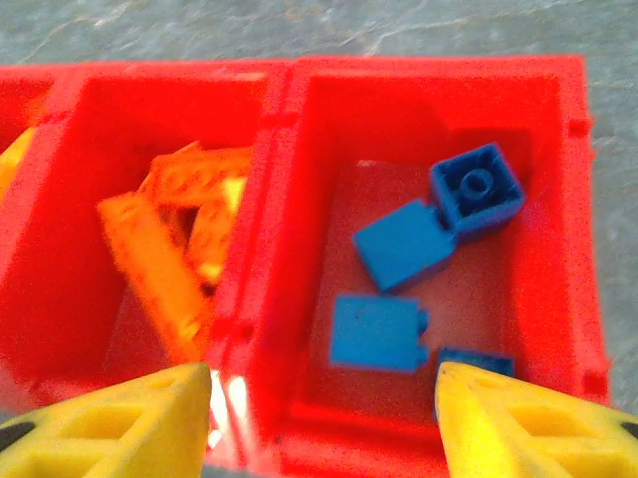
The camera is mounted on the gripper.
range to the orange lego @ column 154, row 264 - 19.5 centimeters.
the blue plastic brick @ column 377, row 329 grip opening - 3.8 centimeters.
